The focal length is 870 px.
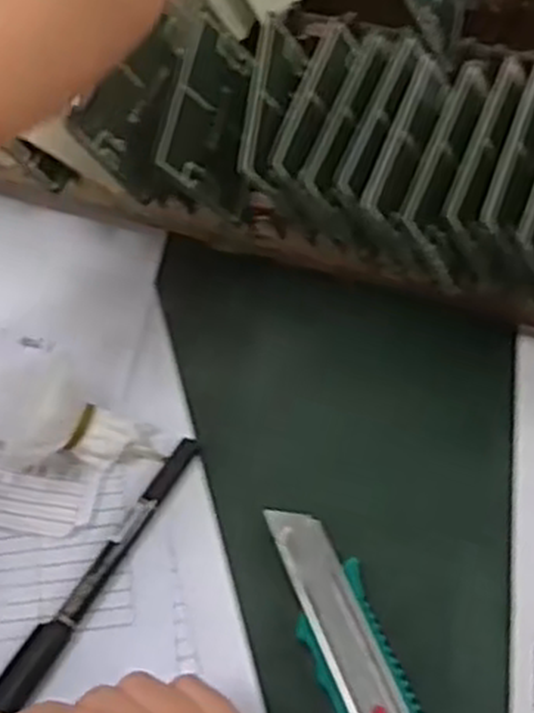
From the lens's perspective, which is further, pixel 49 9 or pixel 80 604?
pixel 80 604

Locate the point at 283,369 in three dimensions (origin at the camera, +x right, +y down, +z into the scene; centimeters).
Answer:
(0.7, 0.6, 40.4)

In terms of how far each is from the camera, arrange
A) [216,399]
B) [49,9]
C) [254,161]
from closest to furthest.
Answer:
[49,9] < [254,161] < [216,399]

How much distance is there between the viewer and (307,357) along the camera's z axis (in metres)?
0.406

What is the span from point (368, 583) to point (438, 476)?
5.6 centimetres

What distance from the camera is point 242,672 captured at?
0.345 meters

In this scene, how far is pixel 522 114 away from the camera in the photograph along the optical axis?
1.141 ft

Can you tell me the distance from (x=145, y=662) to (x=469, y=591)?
136 mm

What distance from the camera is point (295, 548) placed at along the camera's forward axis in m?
0.355

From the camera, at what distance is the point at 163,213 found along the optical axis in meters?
0.395

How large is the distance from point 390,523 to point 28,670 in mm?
162

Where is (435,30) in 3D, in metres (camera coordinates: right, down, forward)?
(0.074, -0.145, 0.394)

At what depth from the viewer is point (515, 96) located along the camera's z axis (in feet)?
1.156

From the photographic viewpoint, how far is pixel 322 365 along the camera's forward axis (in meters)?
0.405

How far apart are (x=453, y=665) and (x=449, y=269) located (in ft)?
0.520

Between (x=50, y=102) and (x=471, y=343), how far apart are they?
0.720 ft

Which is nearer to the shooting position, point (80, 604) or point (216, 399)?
point (80, 604)

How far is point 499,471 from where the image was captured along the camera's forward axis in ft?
1.251

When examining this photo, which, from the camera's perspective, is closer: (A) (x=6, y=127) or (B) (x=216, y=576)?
(A) (x=6, y=127)

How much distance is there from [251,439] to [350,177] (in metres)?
0.124

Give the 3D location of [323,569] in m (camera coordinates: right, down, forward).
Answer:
(0.022, 0.085, 0.350)

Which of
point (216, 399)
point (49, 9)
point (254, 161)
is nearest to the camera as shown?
point (49, 9)

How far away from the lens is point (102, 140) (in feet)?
1.191
